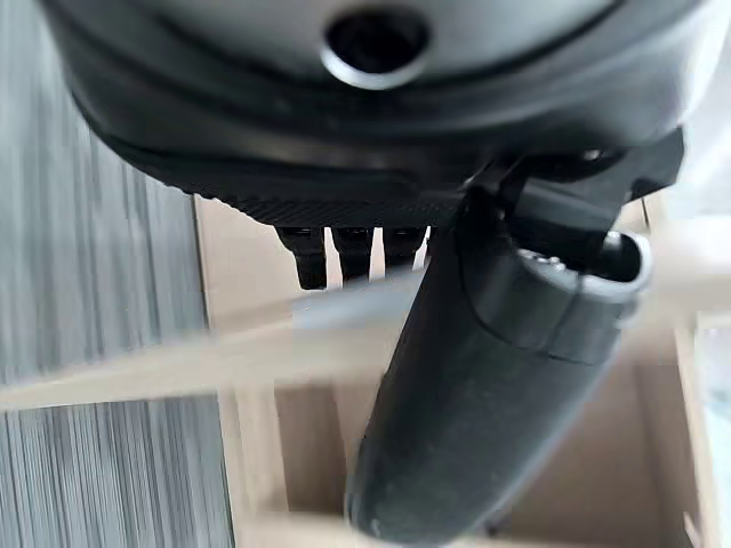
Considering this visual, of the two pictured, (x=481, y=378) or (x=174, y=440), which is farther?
(x=174, y=440)

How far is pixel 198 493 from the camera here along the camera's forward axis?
2.289 ft

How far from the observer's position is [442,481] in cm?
7.7

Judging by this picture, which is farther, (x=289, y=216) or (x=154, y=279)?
(x=154, y=279)

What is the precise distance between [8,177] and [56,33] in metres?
0.718

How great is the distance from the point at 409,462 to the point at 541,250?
0.178 ft

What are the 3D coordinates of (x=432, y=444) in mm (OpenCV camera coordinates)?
(11, 34, 75)

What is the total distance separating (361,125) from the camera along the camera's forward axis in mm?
50

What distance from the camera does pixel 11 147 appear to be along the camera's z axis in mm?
524

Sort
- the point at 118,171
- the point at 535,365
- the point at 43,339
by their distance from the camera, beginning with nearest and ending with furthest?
the point at 535,365 < the point at 43,339 < the point at 118,171

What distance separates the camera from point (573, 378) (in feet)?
0.200

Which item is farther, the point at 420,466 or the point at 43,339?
the point at 43,339

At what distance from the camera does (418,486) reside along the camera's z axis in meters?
0.080

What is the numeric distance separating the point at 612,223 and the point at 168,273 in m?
0.814

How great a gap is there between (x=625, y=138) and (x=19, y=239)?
752 millimetres

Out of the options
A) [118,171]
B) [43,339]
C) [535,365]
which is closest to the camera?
[535,365]

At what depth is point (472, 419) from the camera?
0.069 meters

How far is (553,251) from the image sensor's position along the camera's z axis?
0.061 meters

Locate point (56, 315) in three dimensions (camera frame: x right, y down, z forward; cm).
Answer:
(-51.7, 4.5, 54.7)

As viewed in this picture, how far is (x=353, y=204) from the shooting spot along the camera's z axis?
0.221 feet

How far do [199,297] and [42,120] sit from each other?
0.394 m

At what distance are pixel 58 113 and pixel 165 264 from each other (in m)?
0.301

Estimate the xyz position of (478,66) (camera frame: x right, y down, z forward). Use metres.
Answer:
(0.012, -0.028, 0.045)
